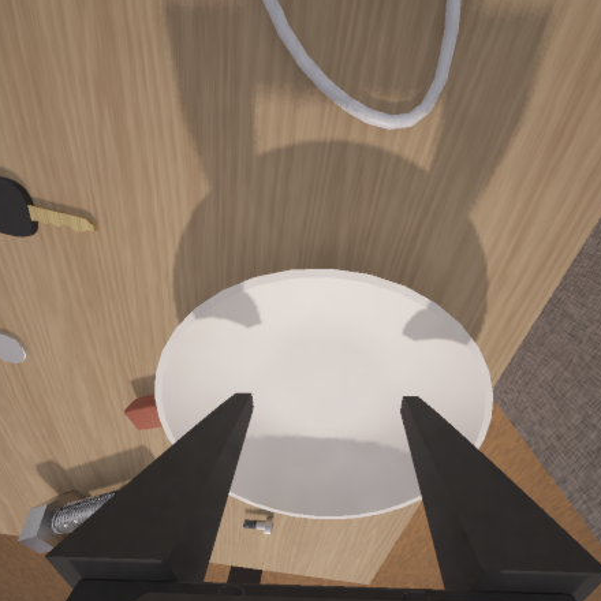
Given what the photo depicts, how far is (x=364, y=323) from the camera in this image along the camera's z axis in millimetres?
123

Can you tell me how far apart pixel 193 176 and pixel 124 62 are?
0.038 m

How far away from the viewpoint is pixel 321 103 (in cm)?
10.0

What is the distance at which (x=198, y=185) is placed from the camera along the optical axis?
11.7 centimetres

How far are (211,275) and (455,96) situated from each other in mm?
118

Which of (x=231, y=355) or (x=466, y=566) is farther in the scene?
(x=231, y=355)

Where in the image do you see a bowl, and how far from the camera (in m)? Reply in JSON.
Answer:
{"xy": [323, 387], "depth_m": 0.143}

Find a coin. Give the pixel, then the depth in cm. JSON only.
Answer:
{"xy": [7, 347], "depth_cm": 16.0}

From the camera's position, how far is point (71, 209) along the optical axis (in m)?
0.128

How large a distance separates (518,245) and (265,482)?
0.179 metres

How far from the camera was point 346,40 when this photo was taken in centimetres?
9.3

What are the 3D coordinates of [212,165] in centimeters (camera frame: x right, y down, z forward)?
(-3.3, -5.1, 11.3)

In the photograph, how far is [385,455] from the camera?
146 millimetres

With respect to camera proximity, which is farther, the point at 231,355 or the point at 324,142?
the point at 231,355

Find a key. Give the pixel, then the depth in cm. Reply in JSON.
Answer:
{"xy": [14, 208], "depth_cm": 12.7}

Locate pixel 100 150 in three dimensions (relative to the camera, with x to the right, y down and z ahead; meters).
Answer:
(-0.076, -0.056, 0.117)

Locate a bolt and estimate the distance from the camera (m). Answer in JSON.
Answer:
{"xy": [260, 525], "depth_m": 0.197}

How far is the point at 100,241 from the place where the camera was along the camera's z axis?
131mm

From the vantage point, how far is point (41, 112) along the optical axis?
0.377 feet

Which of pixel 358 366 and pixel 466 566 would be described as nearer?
pixel 466 566

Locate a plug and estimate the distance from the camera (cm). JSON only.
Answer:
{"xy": [144, 413], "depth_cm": 15.5}

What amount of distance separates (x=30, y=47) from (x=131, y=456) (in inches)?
8.41
